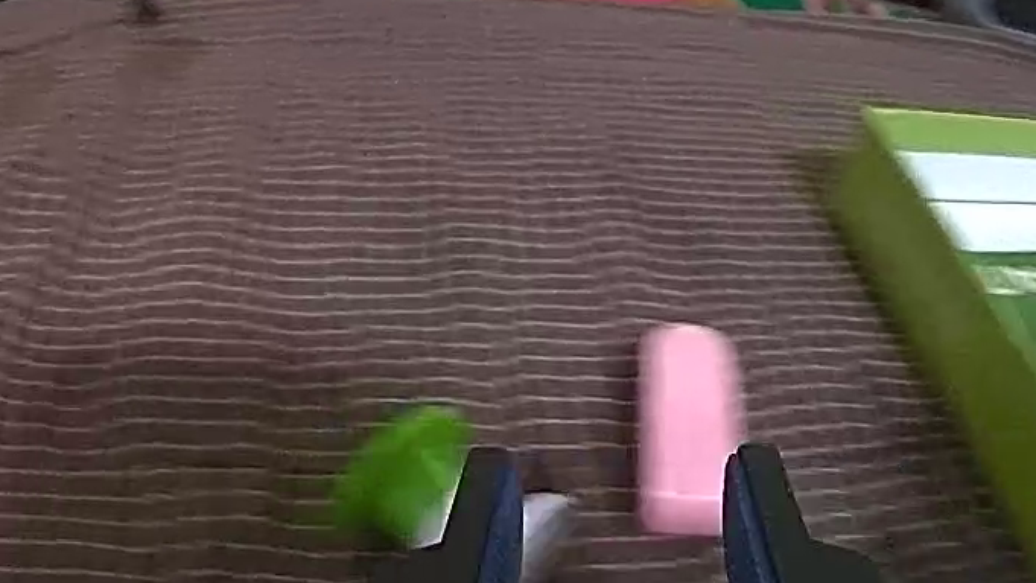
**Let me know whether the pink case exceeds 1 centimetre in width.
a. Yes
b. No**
a

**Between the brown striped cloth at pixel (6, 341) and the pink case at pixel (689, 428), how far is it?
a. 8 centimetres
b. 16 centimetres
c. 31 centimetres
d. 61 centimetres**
b

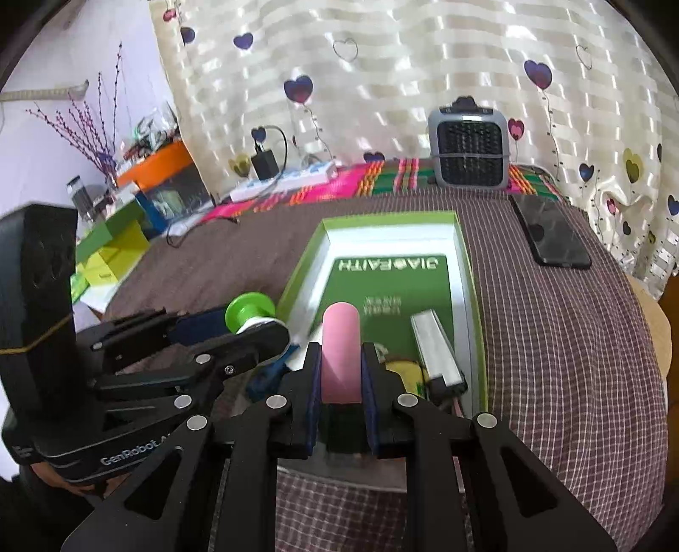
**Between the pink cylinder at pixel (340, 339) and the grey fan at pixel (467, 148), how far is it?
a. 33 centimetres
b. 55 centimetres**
a

